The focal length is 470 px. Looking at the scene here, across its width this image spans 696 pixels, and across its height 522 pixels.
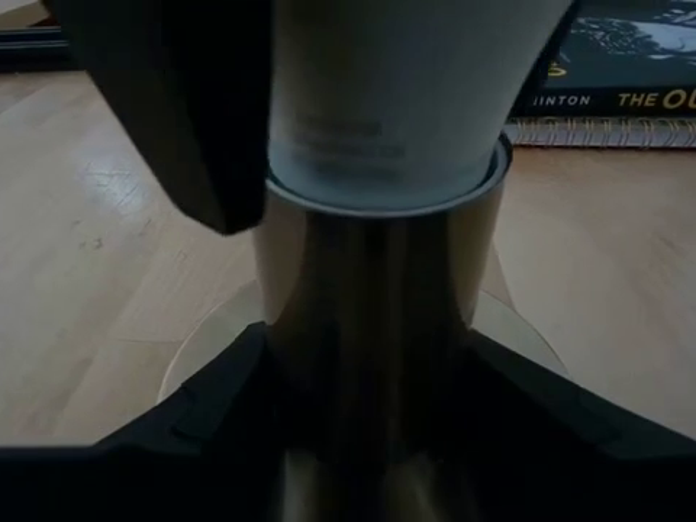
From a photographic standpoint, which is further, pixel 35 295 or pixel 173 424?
pixel 35 295

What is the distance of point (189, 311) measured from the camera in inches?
6.10

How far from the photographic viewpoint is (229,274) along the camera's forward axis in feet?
0.551

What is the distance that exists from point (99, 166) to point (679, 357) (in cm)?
25.7

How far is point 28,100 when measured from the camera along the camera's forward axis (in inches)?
12.20

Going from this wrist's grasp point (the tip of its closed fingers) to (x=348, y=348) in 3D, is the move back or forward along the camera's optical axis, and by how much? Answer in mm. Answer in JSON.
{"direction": "back", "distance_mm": 41}

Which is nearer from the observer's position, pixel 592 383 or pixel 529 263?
pixel 592 383

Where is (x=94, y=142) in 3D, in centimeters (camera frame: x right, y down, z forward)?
(-14.4, -6.7, 25.7)

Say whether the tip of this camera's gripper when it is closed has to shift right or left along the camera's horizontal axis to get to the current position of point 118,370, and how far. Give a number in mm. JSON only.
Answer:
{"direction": "left", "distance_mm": 72}

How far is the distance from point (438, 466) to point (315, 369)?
1.43 inches

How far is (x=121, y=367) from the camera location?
5.39 inches

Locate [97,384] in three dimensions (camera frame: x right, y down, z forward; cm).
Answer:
(-7.3, 3.6, 13.2)

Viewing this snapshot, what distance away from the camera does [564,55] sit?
0.864 ft

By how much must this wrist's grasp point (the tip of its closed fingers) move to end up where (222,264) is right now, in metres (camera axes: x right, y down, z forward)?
(-0.050, -0.018, 0.063)

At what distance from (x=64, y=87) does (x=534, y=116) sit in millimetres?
317

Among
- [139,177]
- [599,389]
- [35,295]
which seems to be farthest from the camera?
[139,177]

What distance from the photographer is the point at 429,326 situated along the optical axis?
0.227ft

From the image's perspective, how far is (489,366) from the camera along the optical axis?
85mm

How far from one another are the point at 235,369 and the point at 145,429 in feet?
0.070

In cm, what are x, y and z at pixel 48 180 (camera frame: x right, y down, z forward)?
(-15.0, -4.0, 22.5)

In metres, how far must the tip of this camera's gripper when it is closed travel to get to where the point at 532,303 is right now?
0.076

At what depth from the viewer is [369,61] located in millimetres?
46

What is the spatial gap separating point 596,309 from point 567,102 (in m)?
0.126

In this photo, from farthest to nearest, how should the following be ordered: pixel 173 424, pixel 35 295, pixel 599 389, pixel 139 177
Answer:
pixel 139 177 > pixel 35 295 > pixel 599 389 > pixel 173 424

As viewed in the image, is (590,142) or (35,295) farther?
(590,142)

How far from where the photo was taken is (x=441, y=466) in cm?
9.1

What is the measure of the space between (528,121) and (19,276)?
9.42 inches
